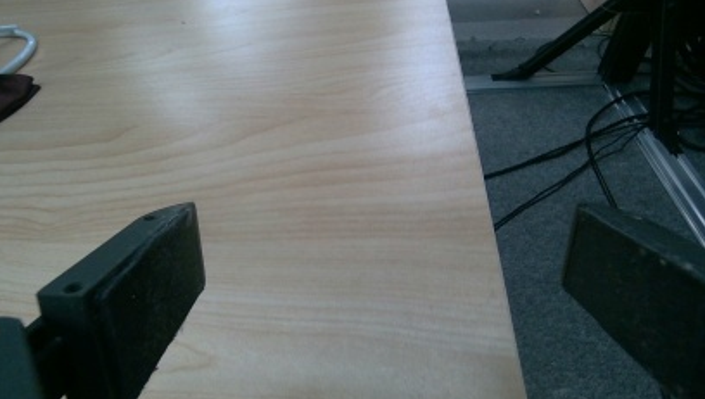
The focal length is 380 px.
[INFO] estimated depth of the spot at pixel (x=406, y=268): 14.4 centimetres
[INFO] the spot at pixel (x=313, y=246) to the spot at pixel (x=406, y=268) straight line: 4.0 centimetres
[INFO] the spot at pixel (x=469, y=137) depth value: 18.6 centimetres
